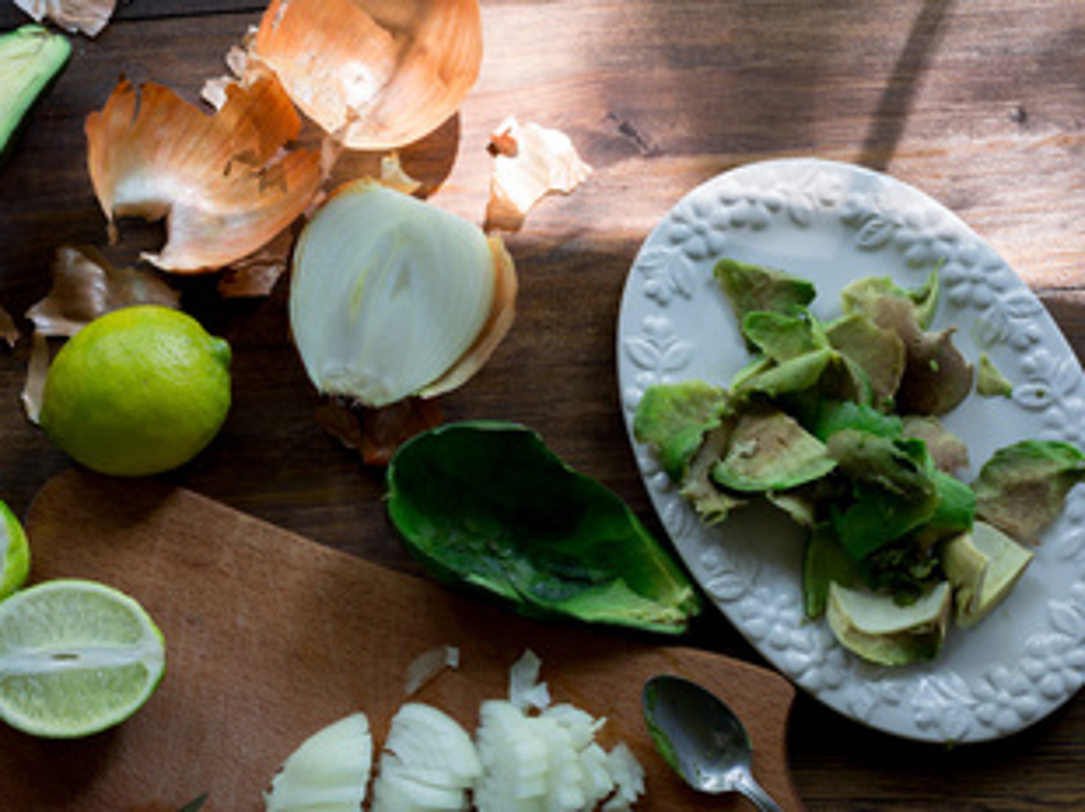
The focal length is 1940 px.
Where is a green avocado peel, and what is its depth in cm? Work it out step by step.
Pixel: (530, 530)
Endpoints: (393, 460), (694, 614)
Size in the image = √((694 - 393)² + (614 - 460)²) = 338 px
True size ≈ 10.9 cm
Distance from the camera = focal length · true size / size in the image = 1940 · 10.9 / 338 = 62.6 cm
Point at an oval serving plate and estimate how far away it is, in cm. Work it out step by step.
Pixel: (771, 551)
Endpoints: (729, 173), (1037, 719)
Size in the image = √((1037 - 729)² + (719 - 173)²) = 627 px
True size ≈ 20.9 cm
Distance from the camera = focal length · true size / size in the image = 1940 · 20.9 / 627 = 64.7 cm
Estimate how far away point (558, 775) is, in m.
0.606
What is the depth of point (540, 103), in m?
0.680
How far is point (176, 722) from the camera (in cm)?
62.2
